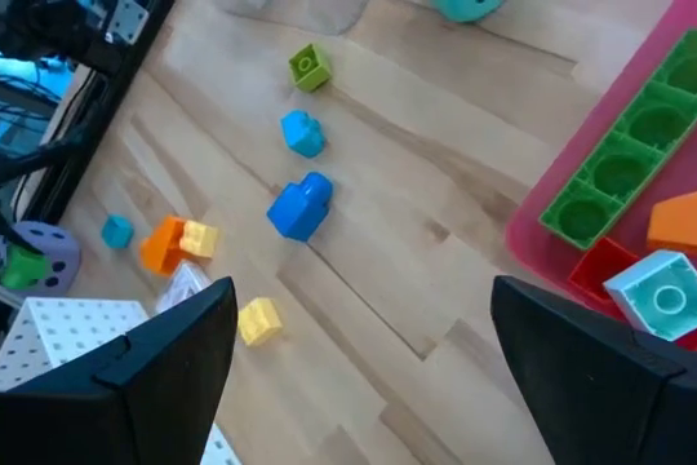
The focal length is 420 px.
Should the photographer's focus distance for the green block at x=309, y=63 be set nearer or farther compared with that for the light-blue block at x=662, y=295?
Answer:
farther
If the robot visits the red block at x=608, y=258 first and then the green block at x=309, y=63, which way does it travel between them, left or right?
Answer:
left
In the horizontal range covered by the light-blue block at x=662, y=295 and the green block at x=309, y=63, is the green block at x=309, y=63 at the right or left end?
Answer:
left
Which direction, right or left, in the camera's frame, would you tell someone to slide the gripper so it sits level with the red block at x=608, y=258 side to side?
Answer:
right
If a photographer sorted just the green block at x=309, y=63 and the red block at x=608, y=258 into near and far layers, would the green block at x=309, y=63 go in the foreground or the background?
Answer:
the background
